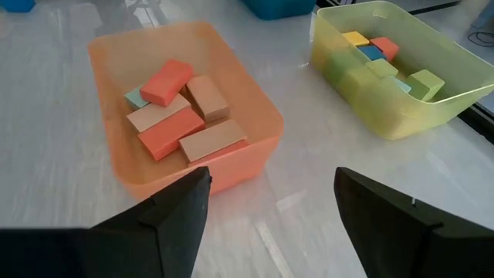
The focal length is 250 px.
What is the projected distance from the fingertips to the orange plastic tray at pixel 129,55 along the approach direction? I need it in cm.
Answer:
18.6 cm
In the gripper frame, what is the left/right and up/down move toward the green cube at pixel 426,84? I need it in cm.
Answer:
20.4 cm right, 1.2 cm up
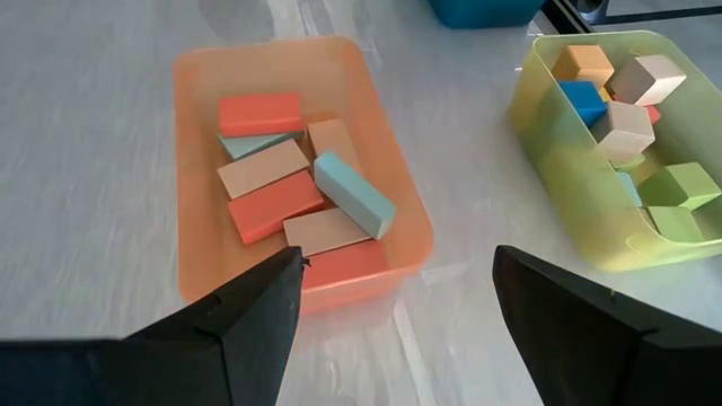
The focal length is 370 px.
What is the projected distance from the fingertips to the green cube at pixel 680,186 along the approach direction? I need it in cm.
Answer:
16.0 cm
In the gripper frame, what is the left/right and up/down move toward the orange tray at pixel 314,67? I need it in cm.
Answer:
4.6 cm left, 5.5 cm up
